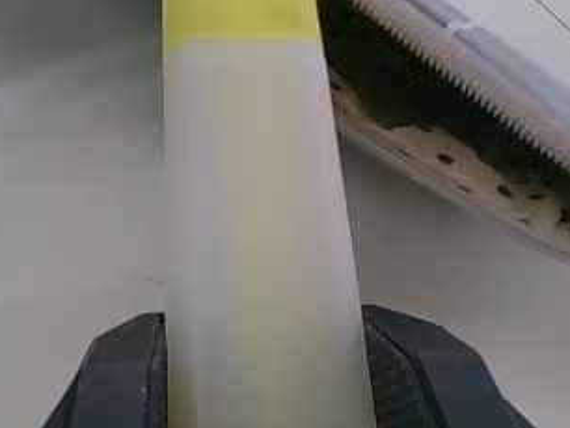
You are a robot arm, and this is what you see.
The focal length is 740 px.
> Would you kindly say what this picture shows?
It shows a close-up of a translucent, yellow-ended stick-like object between dark gripper fingers, with an open zippered pouch on a pale surface behind it.
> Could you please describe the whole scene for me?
A translucent whitish object with a bright yellow end, which looks like a highlighter or glue stick, is held up close to the camera between two dark gripper fingers. Behind it is a plain pale grey surface. At the upper right lies an open zippered pouch with a cream lining patterned with dark spots.
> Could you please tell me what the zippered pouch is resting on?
A pale grey surface
> At what distance from the camera does point column 231, row 220 appear in millimetres?
94
> Which is the more faraway one, the pale yellow highlighter at column 263, row 261 or point column 312, row 17?
point column 312, row 17
